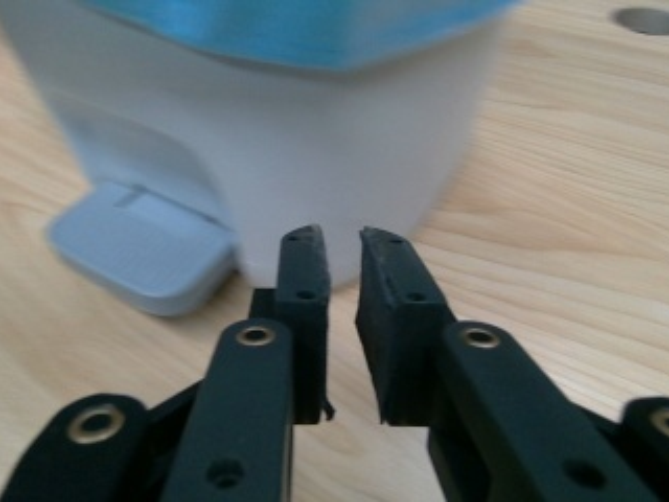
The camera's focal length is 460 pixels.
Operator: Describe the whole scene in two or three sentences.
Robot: A black two-fingered gripper reaches in from the bottom of the view, with its fingertips close together. In front of it is a white container with a blue upper part and a grey pedal at its base, standing on a light wood-grained surface. The container is slightly blurry and its top is out of view.
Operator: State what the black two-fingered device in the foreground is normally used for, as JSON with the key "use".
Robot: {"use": "gripping and holding objects"}
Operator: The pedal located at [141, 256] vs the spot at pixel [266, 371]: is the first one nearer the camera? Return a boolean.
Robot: False
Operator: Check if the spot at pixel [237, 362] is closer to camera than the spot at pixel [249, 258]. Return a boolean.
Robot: True
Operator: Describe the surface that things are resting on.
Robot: It is a light, wood-grained surface.
